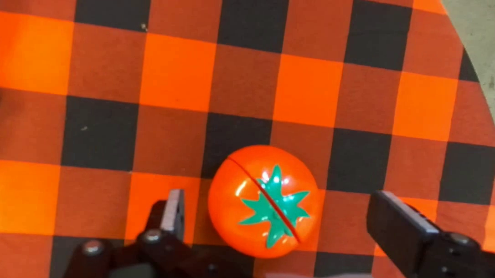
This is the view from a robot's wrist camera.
How far is the green star-shaped leaf from where the picture was taken?
A) 18.0 cm
B) 8.6 cm
Answer:
A
How wide does the hand have to open to take the tomato?
A) 6.4 cm
B) 4.0 cm
C) 10.1 cm
D) 16.0 cm
Answer:
A
Give me the depth of the tomato.
A) 17.8 cm
B) 36.1 cm
C) 72.8 cm
Answer:
A
Distance between the tomato at column 265, row 201 and the green star-shaped leaf at column 287, row 201 please
Measure in centimeters.
Answer:
1.3 cm.
